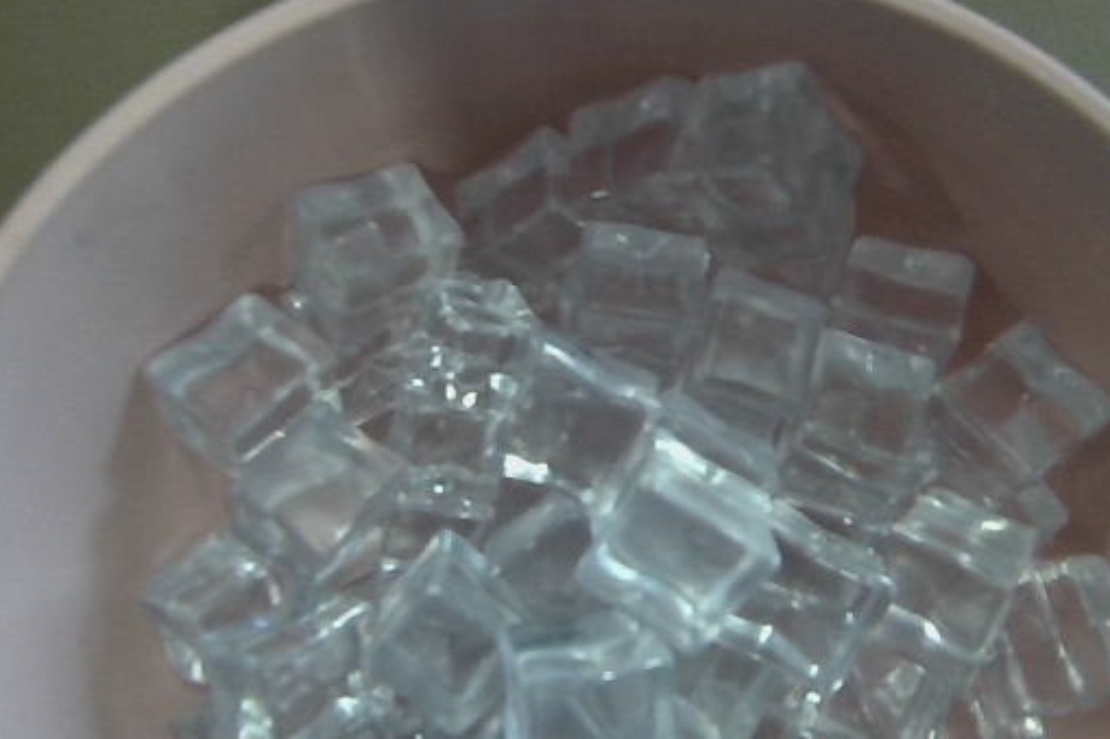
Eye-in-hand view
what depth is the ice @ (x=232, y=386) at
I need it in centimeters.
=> 17.4 centimeters
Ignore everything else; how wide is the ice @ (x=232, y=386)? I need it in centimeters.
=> 2.9 centimeters
